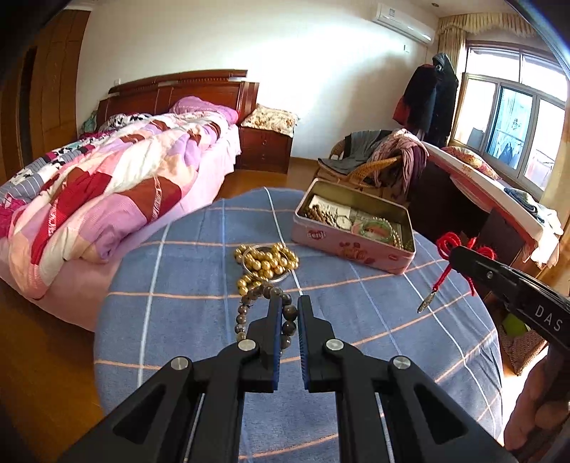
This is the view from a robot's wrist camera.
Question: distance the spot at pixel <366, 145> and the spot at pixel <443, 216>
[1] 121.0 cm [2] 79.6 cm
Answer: [2]

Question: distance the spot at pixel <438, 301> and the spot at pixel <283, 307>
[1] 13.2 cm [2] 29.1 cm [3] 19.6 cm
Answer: [2]

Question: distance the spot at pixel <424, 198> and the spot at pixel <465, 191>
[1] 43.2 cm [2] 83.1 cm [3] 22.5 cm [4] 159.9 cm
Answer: [1]

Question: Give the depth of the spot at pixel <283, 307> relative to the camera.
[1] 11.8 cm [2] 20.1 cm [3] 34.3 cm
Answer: [1]

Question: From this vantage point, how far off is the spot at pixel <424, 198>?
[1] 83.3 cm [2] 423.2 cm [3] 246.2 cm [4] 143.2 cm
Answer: [4]

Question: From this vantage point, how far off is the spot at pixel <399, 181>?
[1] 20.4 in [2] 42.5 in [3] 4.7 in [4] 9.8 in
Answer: [2]

